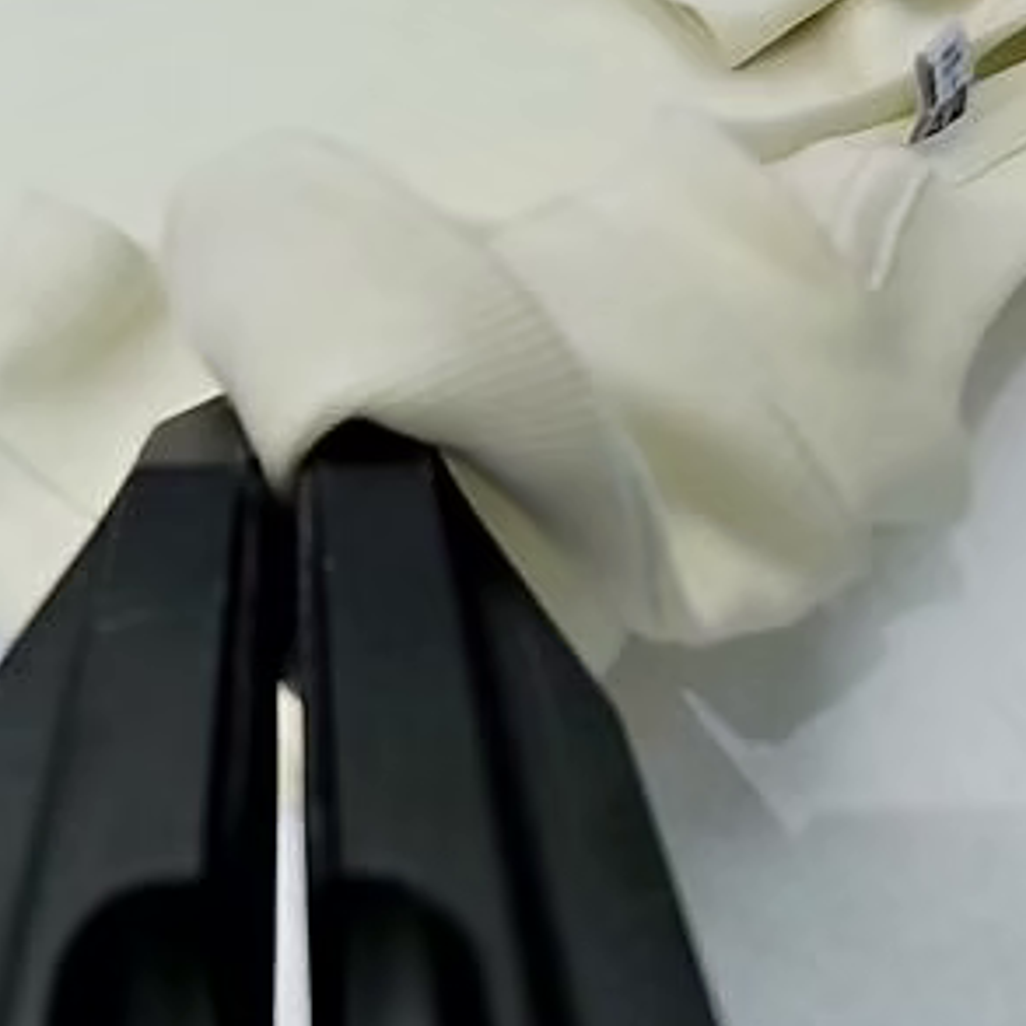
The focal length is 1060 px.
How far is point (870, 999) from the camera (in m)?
0.119
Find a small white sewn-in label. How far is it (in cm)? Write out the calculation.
Position in the image: (947, 64)
Edge pixels: (939, 130), (948, 25)
Span in pixels = sqrt((948 - 939)^2 + (130 - 25)^2) = 105 px
True span: about 1.9 cm
Depth = focal length * true span / span in pixels = 1060 * 1.9 / 105 = 19.2 cm
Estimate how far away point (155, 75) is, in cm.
26.5
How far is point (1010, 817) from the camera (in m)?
0.130
